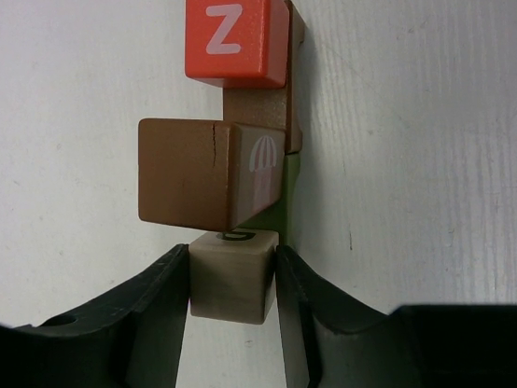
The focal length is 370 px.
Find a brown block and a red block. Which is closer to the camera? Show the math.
Brown block: pixel (211, 173), depth ≈ 9.9 cm
Red block: pixel (236, 22), depth ≈ 12.0 cm
Comparison: 9.9 < 12.0
Answer: brown block
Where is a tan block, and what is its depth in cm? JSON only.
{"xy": [231, 264], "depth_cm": 13.0}
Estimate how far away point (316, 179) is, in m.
0.185
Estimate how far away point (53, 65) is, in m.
0.217
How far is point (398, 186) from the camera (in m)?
0.174
